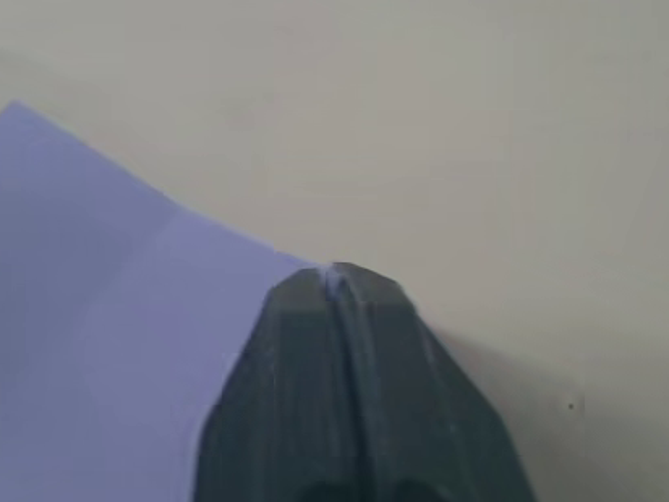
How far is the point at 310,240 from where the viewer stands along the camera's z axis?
119 millimetres

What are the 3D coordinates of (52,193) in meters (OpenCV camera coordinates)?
(-0.063, -0.013, 0.135)

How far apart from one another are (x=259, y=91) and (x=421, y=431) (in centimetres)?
9.9

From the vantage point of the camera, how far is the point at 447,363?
0.238 ft

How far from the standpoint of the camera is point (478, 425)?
0.220 feet

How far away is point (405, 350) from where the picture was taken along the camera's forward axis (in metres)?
0.071

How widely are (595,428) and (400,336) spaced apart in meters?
0.042

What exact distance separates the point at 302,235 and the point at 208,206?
0.069ft

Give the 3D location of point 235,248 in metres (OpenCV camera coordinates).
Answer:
(-0.019, -0.001, 0.120)

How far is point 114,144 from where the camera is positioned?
140mm

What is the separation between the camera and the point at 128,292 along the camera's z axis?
118mm

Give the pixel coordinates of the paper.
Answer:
(47, 323)

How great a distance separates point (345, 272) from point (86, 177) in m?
0.074

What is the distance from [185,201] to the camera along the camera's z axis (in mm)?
127

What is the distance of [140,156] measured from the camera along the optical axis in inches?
5.37
